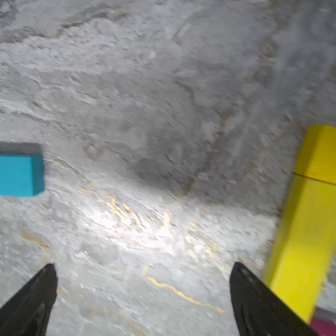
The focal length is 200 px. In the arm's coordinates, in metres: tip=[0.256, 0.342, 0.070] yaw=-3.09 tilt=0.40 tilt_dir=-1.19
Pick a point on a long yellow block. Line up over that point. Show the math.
Long yellow block: at (309, 234)
Going straight down, the gripper lands at: (157, 223)
Gap right in the image: about 0.098 m
Gap up in the image: about 0.004 m
Image right, in the arm's axes = (cos(yaw), sin(yaw)) = (cos(-3.09), sin(-3.09)) = (-0.999, -0.052)
Image up, in the arm's axes = (-sin(yaw), cos(yaw)) = (0.052, -0.999)
Move = gap right * image right + gap up * image up = 0.098 * (-0.999, -0.052) + 0.004 * (0.052, -0.999) = (-0.098, -0.009) m
Target = tip + move = (0.256, 0.342) + (-0.098, -0.009) = (0.158, 0.333) m
Distance to move = sqrt((-0.098)^2 + (-0.009)^2) = 0.098 m
Lined up to begin with (within 0.02 m)? 0.098 >= 0.02, so no
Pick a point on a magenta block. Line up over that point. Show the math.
Magenta block: at (328, 330)
Going straight down, the gripper lands at: (157, 223)
Gap right in the image: about 0.120 m
Gap up in the image: about -0.063 m
Image right, in the arm's axes = (cos(yaw), sin(yaw)) = (cos(-3.09), sin(-3.09)) = (-0.999, -0.052)
Image up, in the arm's axes = (-sin(yaw), cos(yaw)) = (0.052, -0.999)
Move = gap right * image right + gap up * image up = 0.120 * (-0.999, -0.052) + (-0.063) * (0.052, -0.999) = (-0.123, 0.057) m
Target = tip + move = (0.256, 0.342) + (-0.123, 0.057) = (0.133, 0.399) m
Distance to move = sqrt((-0.123)^2 + 0.057^2) = 0.136 m
Lined up to begin with (within 0.02 m)? 0.136 >= 0.02, so no
